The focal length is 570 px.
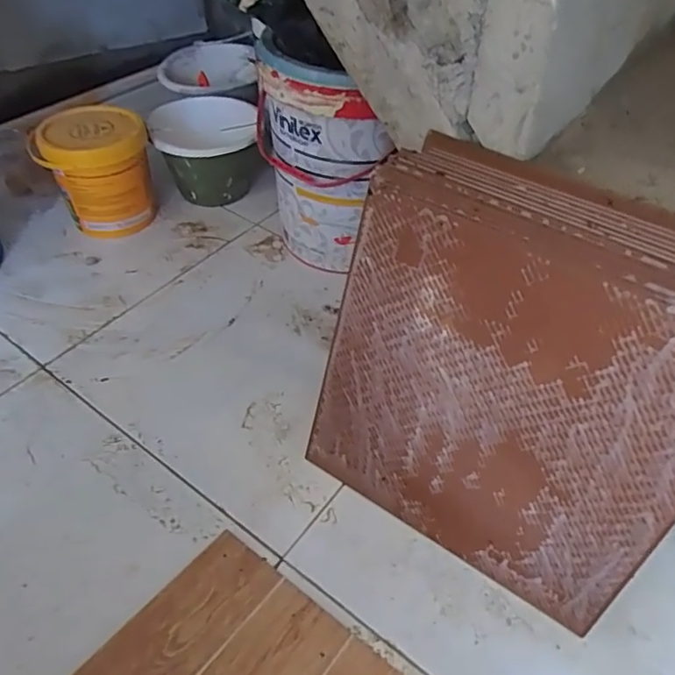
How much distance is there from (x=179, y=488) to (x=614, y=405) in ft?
1.788

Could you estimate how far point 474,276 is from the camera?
1.819ft

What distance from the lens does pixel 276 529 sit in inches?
28.63

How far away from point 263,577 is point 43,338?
562 mm

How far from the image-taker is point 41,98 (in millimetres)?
1421

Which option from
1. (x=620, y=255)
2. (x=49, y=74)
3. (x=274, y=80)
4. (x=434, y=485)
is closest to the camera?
(x=620, y=255)

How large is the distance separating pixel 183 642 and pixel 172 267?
2.216 ft

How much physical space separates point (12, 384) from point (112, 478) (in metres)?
0.256

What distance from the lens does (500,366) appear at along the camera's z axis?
1.894 feet

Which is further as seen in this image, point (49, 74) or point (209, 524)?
point (49, 74)

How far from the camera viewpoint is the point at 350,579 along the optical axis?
0.688 meters

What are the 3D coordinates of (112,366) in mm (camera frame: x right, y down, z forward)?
(-360, 47, 907)

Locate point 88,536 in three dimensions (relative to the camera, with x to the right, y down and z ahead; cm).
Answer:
(-31.4, 25.2, 71.7)

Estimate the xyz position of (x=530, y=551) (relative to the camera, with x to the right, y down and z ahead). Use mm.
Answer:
(219, 243, 644)

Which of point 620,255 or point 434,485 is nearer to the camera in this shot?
point 620,255

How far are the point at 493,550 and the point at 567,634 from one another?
11.9cm

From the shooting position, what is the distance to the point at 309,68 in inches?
32.22

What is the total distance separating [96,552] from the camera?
700 mm

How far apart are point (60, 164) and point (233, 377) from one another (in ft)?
1.638

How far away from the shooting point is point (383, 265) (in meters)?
0.608

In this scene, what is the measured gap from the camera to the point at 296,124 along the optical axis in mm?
889

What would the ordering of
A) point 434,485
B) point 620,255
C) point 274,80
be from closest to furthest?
point 620,255
point 434,485
point 274,80
